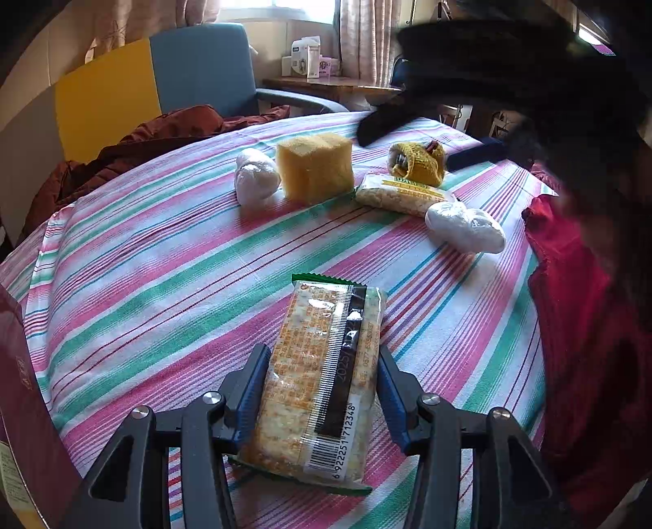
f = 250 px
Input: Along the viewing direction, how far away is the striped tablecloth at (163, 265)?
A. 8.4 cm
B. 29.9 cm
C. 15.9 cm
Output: C. 15.9 cm
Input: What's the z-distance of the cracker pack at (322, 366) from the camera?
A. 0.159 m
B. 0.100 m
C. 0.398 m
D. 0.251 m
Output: B. 0.100 m
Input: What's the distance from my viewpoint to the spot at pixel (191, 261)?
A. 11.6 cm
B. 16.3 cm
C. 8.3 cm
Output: B. 16.3 cm
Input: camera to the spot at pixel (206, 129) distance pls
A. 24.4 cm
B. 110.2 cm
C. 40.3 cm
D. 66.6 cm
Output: C. 40.3 cm
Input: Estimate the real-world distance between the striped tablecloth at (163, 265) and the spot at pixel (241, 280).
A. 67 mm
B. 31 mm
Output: A. 67 mm
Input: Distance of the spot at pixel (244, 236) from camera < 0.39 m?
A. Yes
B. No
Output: A. Yes
